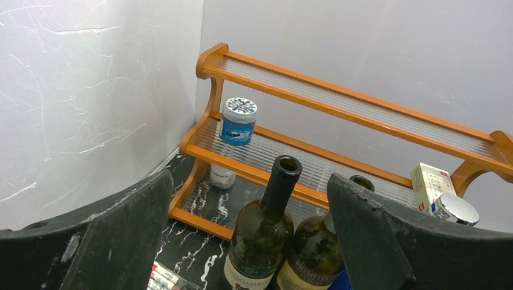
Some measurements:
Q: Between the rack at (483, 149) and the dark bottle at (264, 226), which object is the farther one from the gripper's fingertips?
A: the rack
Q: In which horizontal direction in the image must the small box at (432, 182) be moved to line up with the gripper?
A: left
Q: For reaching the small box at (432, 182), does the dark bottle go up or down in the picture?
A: up
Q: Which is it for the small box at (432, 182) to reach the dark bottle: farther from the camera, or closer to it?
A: closer
